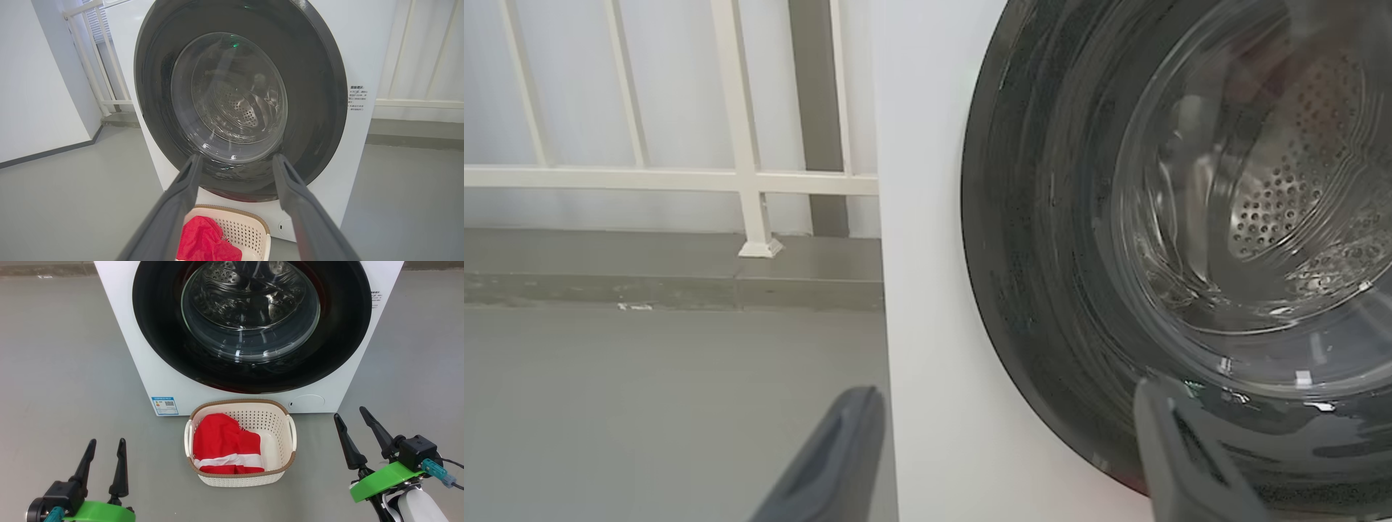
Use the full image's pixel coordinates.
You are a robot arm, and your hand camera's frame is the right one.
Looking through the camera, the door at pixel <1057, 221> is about 40.1cm away.
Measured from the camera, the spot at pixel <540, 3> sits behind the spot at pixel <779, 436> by 30.6cm.
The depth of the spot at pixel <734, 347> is 100.7cm.
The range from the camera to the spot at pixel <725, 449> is 80.7cm.
